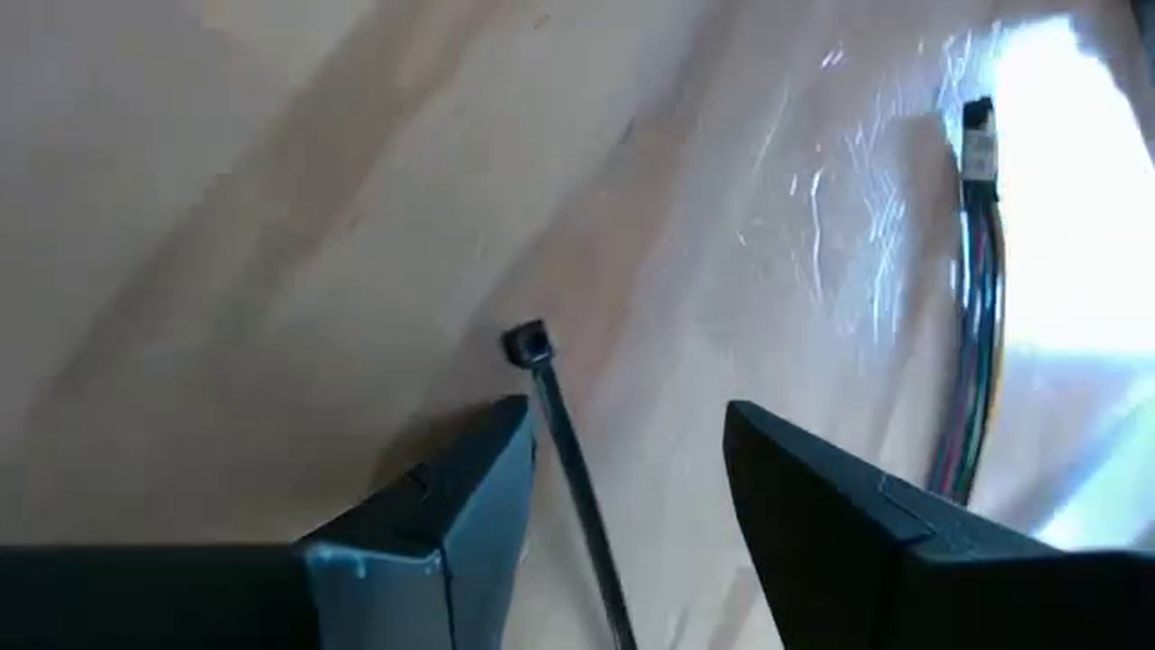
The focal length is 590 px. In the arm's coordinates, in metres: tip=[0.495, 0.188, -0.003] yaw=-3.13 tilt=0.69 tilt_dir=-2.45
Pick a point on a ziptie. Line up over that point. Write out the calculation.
Ziptie: at (563, 443)
Where the gripper would land: (617, 422)
Error right in the picture: about -0.013 m
Error up in the picture: about -0.004 m
Picture right, in the arm's axes = (cos(yaw), sin(yaw)) = (cos(-3.13), sin(-3.13)) = (-1.000, -0.012)
Picture up, in the arm's axes = (-sin(yaw), cos(yaw)) = (0.012, -1.000)
Move = error right * picture right + error up * picture up = -0.013 * (-1.000, -0.012) + (-0.004) * (0.012, -1.000) = (0.013, 0.004) m
Goal = tip + move = (0.495, 0.188) + (0.013, 0.004) = (0.508, 0.192) m
Distance to move = sqrt(0.013^2 + 0.004^2) = 0.014 m
Lined up to begin with (within 0.02 m)? 0.014 < 0.02, so yes
